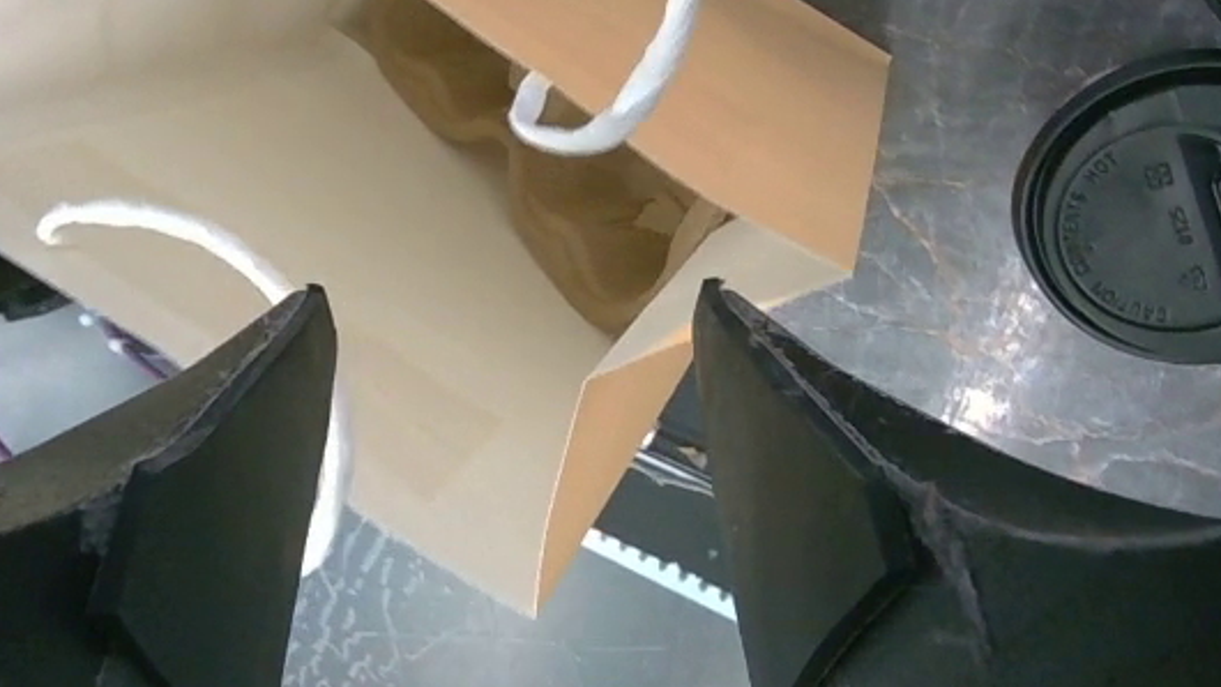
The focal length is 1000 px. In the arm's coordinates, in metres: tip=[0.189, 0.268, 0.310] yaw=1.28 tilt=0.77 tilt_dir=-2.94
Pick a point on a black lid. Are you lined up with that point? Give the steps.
Black lid: pixel (1201, 178)
Going straight down, the gripper lands at: (817, 92)
Gap right in the picture ≈ 0.120 m
Gap up in the picture ≈ -0.005 m
Picture right, in the arm's axes = (cos(yaw), sin(yaw)) = (cos(1.28), sin(1.28)) = (0.287, 0.958)
Picture up, in the arm's axes = (-sin(yaw), cos(yaw)) = (-0.958, 0.287)
Move = gap right × picture right + gap up × picture up = 0.120 × (0.287, 0.958) + (-0.005) × (-0.958, 0.287) = (0.039, 0.114) m
Target = tip + move = (0.189, 0.268) + (0.039, 0.114) = (0.228, 0.382) m
Distance to move = √(0.039² + 0.114²) = 0.120 m
Lined up (within 0.02 m)? 0.120 ≥ 0.02, so no
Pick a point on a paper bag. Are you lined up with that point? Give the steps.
Paper bag: pixel (238, 58)
Going straight down, the gripper lands at: (817, 92)
Gap right in the picture ≈ -0.174 m
Gap up in the picture ≈ 0.020 m
Picture right, in the arm's axes = (cos(yaw), sin(yaw)) = (cos(1.28), sin(1.28)) = (0.287, 0.958)
Picture up, in the arm's axes = (-sin(yaw), cos(yaw)) = (-0.958, 0.287)
Move = gap right × picture right + gap up × picture up = -0.174 × (0.287, 0.958) + 0.020 × (-0.958, 0.287) = (-0.069, -0.161) m
Target = tip + move = (0.189, 0.268) + (-0.069, -0.161) = (0.120, 0.107) m
Distance to move = √((-0.069)² + (-0.161)²) = 0.175 m
Lined up (within 0.02 m)? 0.175 ≥ 0.02, so no
